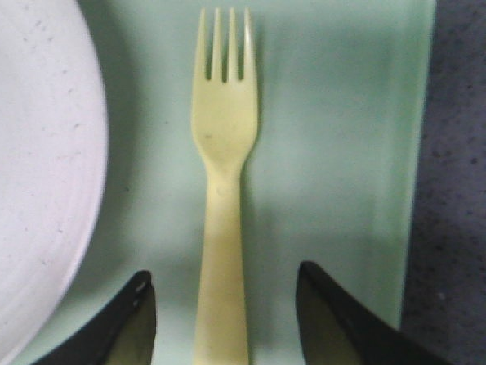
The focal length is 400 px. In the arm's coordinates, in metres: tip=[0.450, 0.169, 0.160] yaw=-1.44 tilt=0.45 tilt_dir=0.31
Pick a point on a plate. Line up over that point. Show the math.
Plate: pixel (34, 124)
Where the gripper would land: (239, 279)
Gap right in the picture ≈ -0.079 m
Gap up in the picture ≈ 0.062 m
Picture right, in the arm's axes = (cos(yaw), sin(yaw)) = (cos(-1.44), sin(-1.44)) = (0.130, -0.991)
Picture up, in the arm's axes = (-sin(yaw), cos(yaw)) = (0.991, 0.130)
Move = gap right × picture right + gap up × picture up = -0.079 × (0.130, -0.991) + 0.062 × (0.991, 0.130) = (0.051, 0.086) m
Target = tip + move = (0.450, 0.169) + (0.051, 0.086) = (0.501, 0.255) m
Length of the move = √(0.051² + 0.086²) = 0.100 m
Lined up to begin with (within 0.02 m)? 0.100 ≥ 0.02, so no
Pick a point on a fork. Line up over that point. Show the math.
Fork: pixel (223, 102)
Where the gripper would land: (239, 279)
Gap right in the picture ≈ -0.004 m
Gap up in the picture ≈ 0.067 m
Picture right, in the arm's axes = (cos(yaw), sin(yaw)) = (cos(-1.44), sin(-1.44)) = (0.130, -0.991)
Picture up, in the arm's axes = (-sin(yaw), cos(yaw)) = (0.991, 0.130)
Move = gap right × picture right + gap up × picture up = -0.004 × (0.130, -0.991) + 0.067 × (0.991, 0.130) = (0.066, 0.013) m
Target = tip + move = (0.450, 0.169) + (0.066, 0.013) = (0.516, 0.182) m
Length of the move = √(0.066² + 0.013²) = 0.067 m
Lined up to begin with (within 0.02 m)? 0.067 ≥ 0.02, so no
